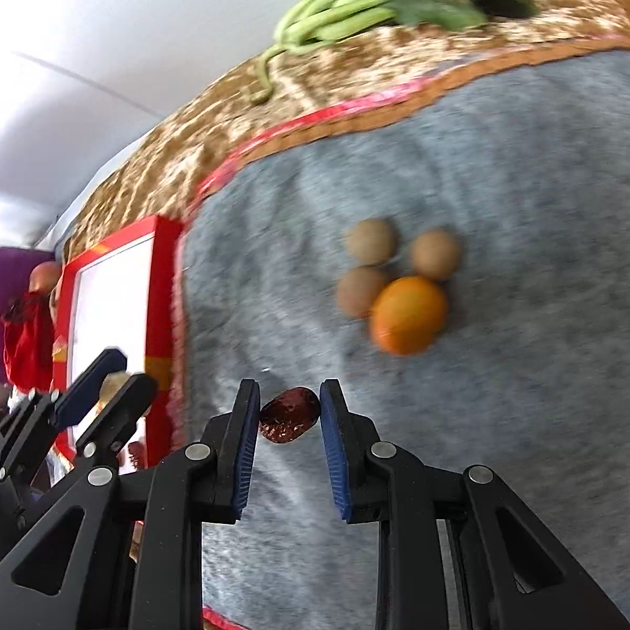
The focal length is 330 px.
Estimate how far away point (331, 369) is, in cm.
16.6
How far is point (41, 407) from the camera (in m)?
0.143
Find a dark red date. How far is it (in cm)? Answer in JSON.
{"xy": [291, 413], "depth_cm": 11.7}
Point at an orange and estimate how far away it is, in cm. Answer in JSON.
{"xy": [409, 312], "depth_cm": 12.1}
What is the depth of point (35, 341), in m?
0.377
